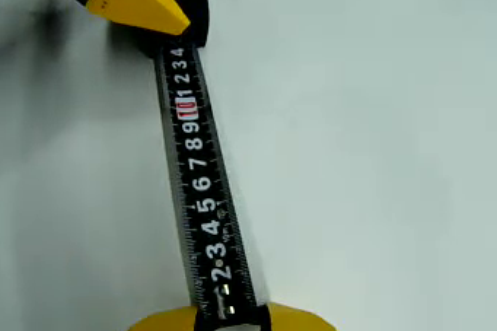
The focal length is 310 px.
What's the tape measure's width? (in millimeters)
~22 millimeters
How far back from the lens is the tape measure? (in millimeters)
~119 millimeters
